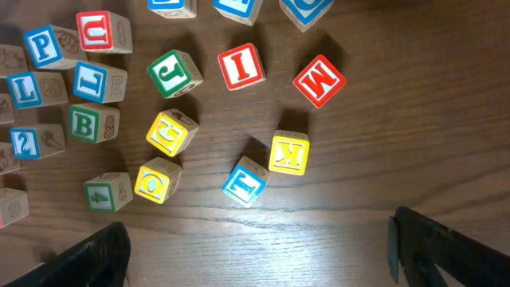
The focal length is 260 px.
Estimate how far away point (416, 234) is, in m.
0.080
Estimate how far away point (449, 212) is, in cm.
23.5
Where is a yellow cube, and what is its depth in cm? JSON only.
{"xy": [174, 128], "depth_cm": 22.3}
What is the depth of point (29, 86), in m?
0.234
